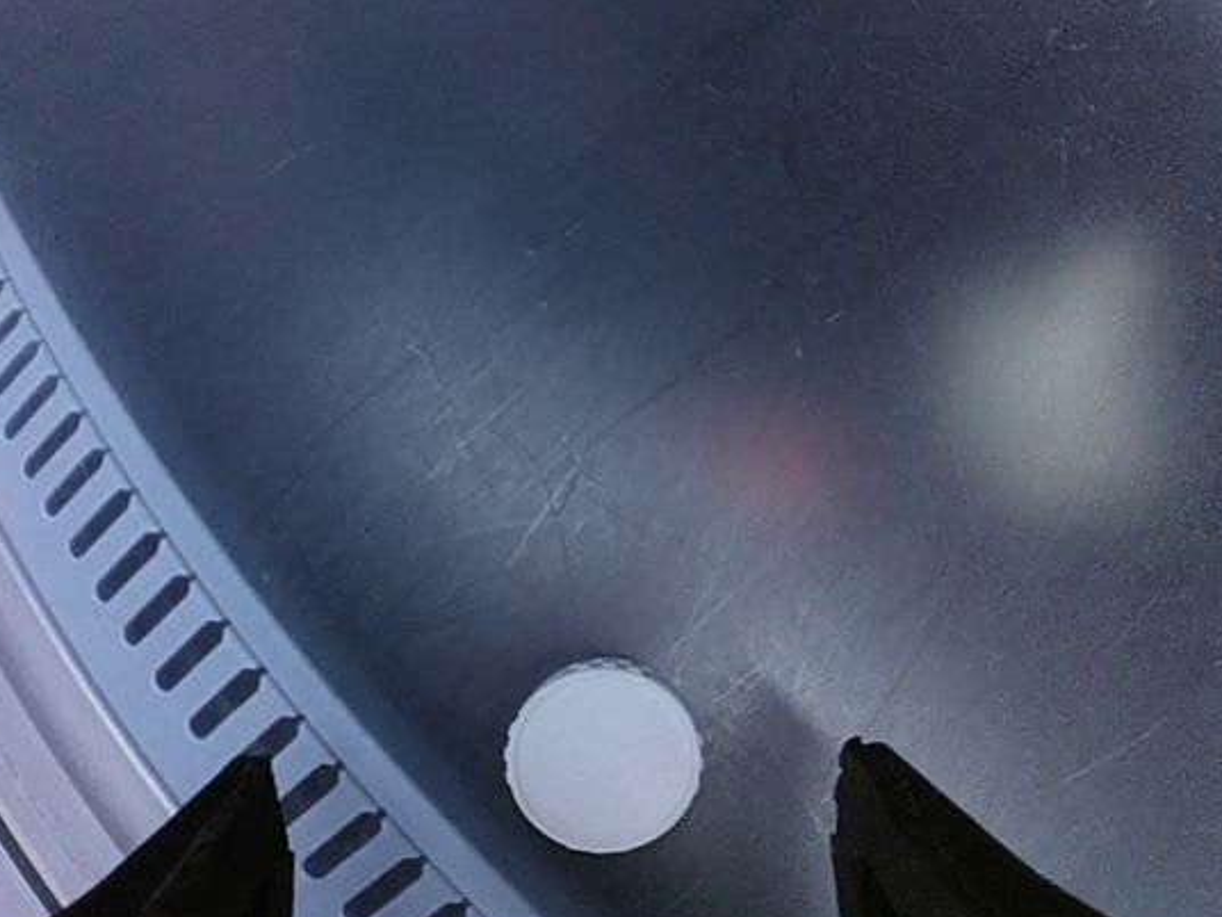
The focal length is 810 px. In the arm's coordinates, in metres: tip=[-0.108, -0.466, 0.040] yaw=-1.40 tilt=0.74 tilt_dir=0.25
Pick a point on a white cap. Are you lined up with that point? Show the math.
White cap: pixel (605, 760)
Where the gripper would land if lowered straight down: (568, 773)
Error right in the picture ≈ 0.006 m
Error up in the picture ≈ 0.002 m
Picture right, in the arm's axes = (cos(yaw), sin(yaw)) = (cos(-1.40), sin(-1.40)) = (0.170, -0.985)
Picture up, in the arm's axes = (-sin(yaw), cos(yaw)) = (0.985, 0.170)
Move = error right × picture right + error up × picture up = 0.006 × (0.170, -0.985) + 0.002 × (0.985, 0.170) = (0.003, -0.006) m
Goal = tip + move = (-0.108, -0.466) + (0.003, -0.006) = (-0.105, -0.472) m
Distance to move = √(0.003² + (-0.006)²) = 0.007 m
Lined up (within 0.02 m)? 0.007 < 0.02, so yes
